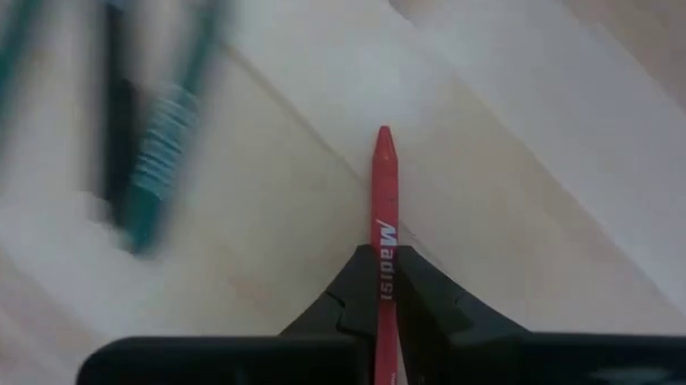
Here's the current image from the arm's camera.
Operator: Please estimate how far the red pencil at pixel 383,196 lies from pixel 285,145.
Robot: My estimate is 1.3 in.
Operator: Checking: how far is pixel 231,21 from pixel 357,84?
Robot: roughly 1.7 in
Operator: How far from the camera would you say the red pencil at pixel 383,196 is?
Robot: 4.1 in.
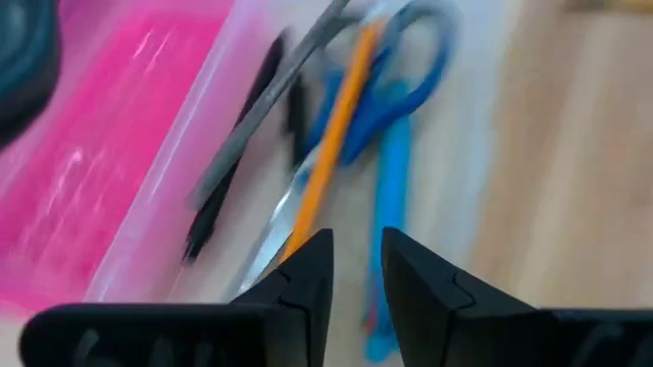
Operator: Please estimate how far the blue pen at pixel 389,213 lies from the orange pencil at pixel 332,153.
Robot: My estimate is 1.4 in.
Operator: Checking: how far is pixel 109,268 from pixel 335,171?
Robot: roughly 4.0 in
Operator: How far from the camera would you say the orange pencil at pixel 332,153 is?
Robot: 5.8 in.
